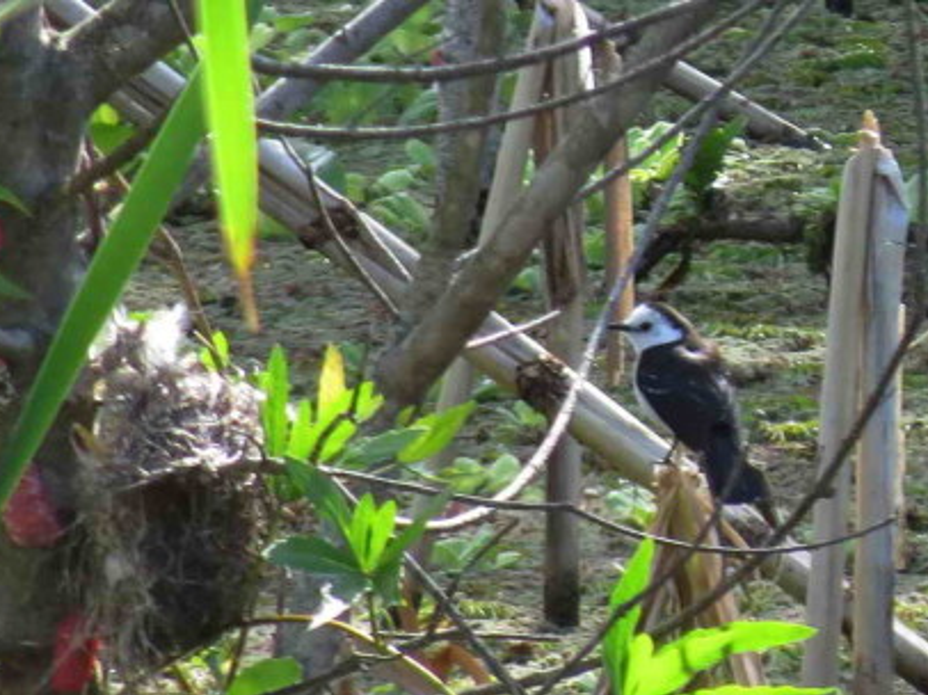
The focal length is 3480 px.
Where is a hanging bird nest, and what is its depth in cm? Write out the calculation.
Location: (170, 497)
Endpoints: (165, 314), (170, 657)
Span in the image = sqrt((170 - 165)**2 + (657 - 314)**2) = 343 px
Real span ~ 17.6 cm
Depth = focal length * real span / span in the image = 3480 * 17.6 / 343 = 178.6 cm
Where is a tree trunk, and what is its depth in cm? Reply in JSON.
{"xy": [14, 581], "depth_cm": 171.2}
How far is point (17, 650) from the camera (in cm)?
169.0
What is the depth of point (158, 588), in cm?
177.7
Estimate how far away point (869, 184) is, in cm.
251.3
